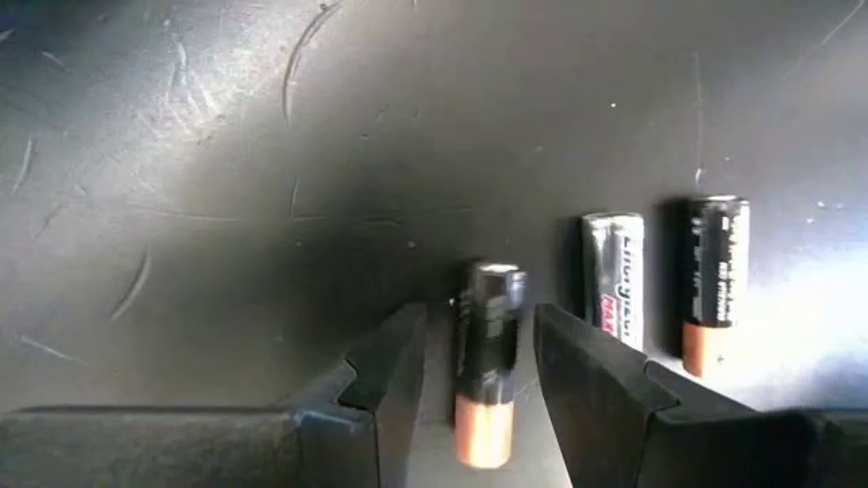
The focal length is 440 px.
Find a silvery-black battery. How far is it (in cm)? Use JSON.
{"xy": [613, 231], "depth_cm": 10.8}
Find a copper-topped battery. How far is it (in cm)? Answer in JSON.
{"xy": [492, 296], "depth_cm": 10.1}
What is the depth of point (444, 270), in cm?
11.0
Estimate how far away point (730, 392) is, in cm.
13.4
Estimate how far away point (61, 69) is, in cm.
8.8
